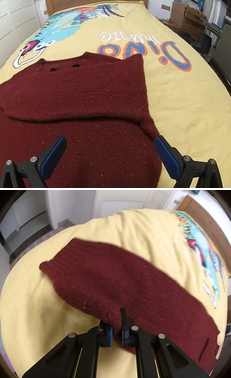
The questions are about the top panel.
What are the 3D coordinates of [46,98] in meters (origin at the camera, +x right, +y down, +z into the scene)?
(-0.168, 0.007, 0.217)

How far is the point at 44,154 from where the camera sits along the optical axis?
6.3cm

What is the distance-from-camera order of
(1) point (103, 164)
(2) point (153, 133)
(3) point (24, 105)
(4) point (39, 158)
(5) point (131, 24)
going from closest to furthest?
(4) point (39, 158)
(1) point (103, 164)
(2) point (153, 133)
(3) point (24, 105)
(5) point (131, 24)

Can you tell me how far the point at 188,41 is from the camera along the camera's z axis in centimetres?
117.8

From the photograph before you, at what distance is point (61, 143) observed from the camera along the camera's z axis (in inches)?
3.55

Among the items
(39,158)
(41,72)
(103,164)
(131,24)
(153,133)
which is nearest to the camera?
(39,158)

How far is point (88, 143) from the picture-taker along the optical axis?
0.536ft

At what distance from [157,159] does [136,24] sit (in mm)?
744

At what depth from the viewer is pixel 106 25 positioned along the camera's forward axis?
0.557 metres

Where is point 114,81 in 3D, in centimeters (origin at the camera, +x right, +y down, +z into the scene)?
(-0.3, -2.7, 23.0)

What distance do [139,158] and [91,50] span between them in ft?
1.159

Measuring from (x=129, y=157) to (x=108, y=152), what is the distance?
0.035 metres

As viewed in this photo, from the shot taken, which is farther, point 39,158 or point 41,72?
point 41,72

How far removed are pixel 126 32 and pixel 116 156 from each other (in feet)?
1.770

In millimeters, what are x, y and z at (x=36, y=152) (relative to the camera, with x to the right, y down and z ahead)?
(-163, 115, 145)

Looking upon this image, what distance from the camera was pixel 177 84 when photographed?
0.823 feet

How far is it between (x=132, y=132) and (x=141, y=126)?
19mm

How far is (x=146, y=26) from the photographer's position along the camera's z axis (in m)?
0.586

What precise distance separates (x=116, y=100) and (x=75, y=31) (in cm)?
55.8

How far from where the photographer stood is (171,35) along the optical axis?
0.530m

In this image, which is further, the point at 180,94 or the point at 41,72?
the point at 41,72

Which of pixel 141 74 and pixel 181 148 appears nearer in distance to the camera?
pixel 181 148

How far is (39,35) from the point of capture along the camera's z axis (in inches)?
24.05
